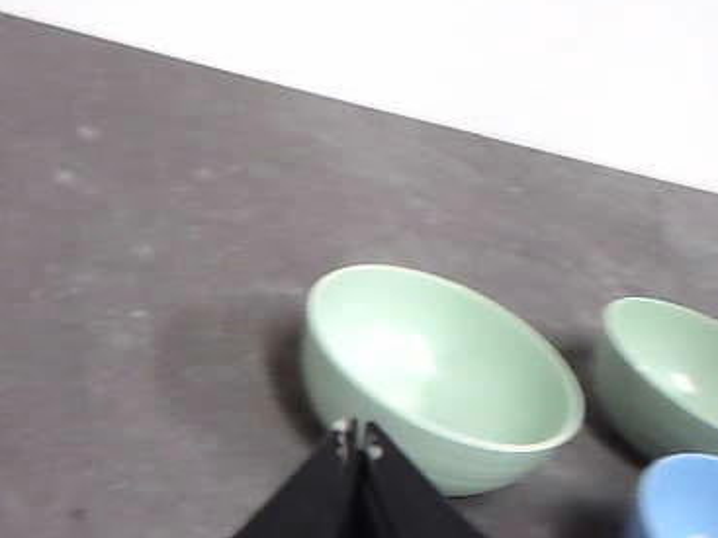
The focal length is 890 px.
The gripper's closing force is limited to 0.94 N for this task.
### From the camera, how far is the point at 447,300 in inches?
18.7 in.

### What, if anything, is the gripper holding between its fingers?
Nothing visible

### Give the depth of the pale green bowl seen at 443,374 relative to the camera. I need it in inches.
18.5 in.

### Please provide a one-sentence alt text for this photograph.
Two pale green bowls and part of a blue object rest on a dark surface, with a black gripper at the bottom edge.

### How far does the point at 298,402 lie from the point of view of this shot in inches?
17.2 in.

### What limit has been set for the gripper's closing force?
0.94 N

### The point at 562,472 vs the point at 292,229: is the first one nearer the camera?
Yes.

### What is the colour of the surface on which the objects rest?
The surface is a dark greyish brown with some lighter specks.

